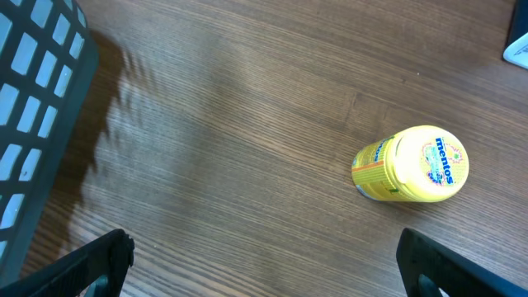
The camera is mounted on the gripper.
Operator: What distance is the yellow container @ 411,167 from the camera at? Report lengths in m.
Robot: 0.184 m
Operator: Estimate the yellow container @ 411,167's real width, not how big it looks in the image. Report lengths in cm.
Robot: 5.3 cm
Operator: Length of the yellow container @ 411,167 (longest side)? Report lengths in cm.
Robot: 9.3 cm
